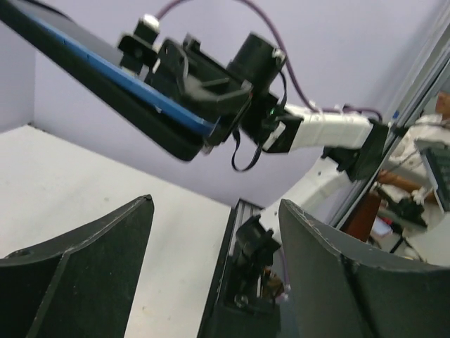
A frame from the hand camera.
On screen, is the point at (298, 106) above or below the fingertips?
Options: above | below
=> above
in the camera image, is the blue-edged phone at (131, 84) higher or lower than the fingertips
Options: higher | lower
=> higher
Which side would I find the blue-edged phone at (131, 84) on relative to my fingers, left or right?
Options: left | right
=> left
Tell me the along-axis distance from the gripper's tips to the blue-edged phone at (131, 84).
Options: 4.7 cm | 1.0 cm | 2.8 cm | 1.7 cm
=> 4.7 cm
